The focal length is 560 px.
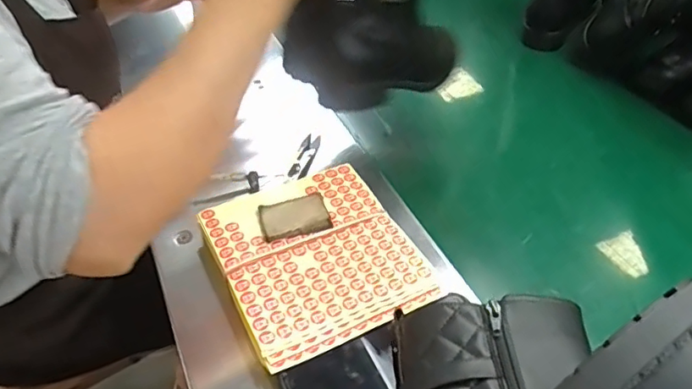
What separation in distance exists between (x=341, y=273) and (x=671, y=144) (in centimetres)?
55.8

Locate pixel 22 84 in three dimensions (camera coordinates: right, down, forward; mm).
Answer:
(-210, -71, 381)

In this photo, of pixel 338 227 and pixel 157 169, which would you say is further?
pixel 338 227

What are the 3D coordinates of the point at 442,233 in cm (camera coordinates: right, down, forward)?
(16.3, 6.7, 93.5)

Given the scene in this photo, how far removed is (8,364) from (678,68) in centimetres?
90.0

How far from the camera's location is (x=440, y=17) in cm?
130.9

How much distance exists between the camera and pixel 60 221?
14.45 inches

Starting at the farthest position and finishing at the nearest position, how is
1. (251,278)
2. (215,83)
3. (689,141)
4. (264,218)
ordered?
(689,141) → (264,218) → (251,278) → (215,83)

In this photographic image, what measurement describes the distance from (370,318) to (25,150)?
265mm

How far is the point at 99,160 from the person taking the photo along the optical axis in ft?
1.279

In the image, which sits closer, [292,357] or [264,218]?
[292,357]

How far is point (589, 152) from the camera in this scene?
2.641 ft

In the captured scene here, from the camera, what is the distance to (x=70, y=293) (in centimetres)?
59.8

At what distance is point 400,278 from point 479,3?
108.6 cm

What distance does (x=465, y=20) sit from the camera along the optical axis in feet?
4.513

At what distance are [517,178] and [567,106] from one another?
13.0 cm

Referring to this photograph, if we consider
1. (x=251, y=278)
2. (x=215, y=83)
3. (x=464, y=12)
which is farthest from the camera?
(x=464, y=12)

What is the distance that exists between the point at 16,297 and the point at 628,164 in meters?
0.785

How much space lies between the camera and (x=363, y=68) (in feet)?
1.742

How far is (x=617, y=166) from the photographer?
2.623 feet

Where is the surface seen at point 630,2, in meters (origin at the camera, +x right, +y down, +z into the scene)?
(0.370, -0.249, 0.715)

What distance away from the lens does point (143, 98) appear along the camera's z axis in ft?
1.313

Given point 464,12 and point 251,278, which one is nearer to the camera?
point 251,278
